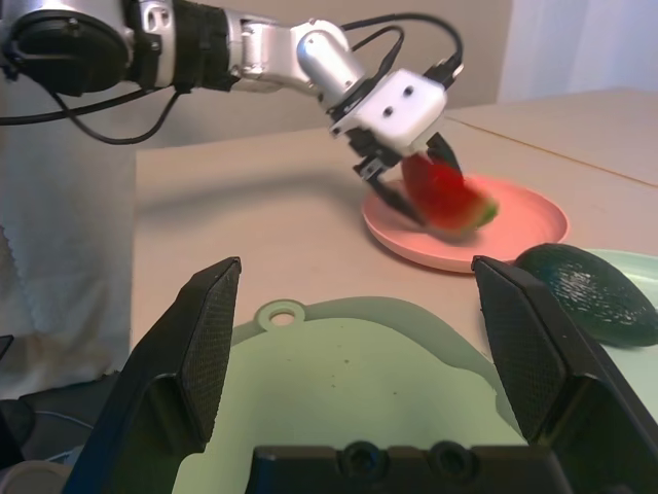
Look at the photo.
Query: Nearer to camera: the point at (151, 425), or the point at (275, 250)?
Result: The point at (151, 425).
Query: Nearer to camera: the point at (162, 326), or the point at (275, 222)?
Result: The point at (162, 326).
Query: Nearer to camera: the point at (124, 46), or the point at (22, 248)?
Result: The point at (124, 46).
